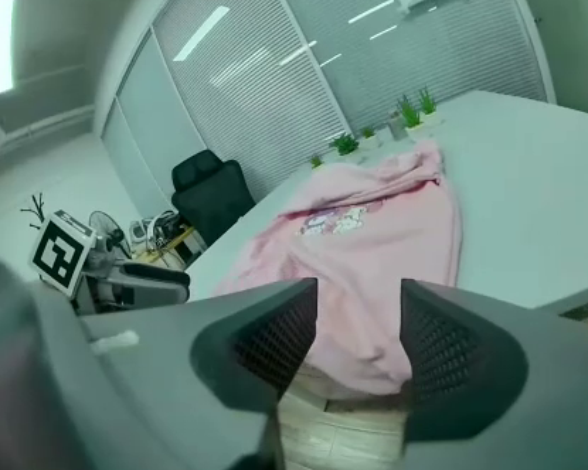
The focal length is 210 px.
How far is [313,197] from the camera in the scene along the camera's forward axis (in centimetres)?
44.9

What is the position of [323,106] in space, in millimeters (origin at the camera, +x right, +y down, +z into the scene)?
(135, -697, 1033)

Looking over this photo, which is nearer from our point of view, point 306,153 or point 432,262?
point 432,262

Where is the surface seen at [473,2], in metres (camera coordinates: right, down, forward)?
(0.736, -1.007, 0.349)

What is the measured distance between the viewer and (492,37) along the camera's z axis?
0.411m

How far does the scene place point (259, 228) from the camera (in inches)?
23.96

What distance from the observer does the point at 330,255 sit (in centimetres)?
27.3

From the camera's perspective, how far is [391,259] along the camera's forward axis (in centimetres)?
20.6

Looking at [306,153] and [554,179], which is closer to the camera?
[554,179]

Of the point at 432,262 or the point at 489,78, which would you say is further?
the point at 489,78

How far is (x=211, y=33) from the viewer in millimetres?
1036

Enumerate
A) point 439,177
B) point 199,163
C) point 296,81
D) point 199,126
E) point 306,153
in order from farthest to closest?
point 199,126
point 199,163
point 306,153
point 296,81
point 439,177

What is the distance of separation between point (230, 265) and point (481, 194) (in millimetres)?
489

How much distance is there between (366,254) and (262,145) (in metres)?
1.329

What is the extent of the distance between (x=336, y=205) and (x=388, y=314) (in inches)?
11.18

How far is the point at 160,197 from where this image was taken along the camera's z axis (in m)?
2.481

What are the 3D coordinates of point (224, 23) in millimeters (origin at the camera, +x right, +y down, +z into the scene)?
(-544, -1248, 959)

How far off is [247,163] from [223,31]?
911 mm

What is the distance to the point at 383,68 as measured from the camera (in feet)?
2.517

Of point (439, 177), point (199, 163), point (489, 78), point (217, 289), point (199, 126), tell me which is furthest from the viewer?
point (199, 126)

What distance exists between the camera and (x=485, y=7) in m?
0.337

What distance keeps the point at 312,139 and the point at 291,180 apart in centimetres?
40.4

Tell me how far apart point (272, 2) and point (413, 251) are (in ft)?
4.631
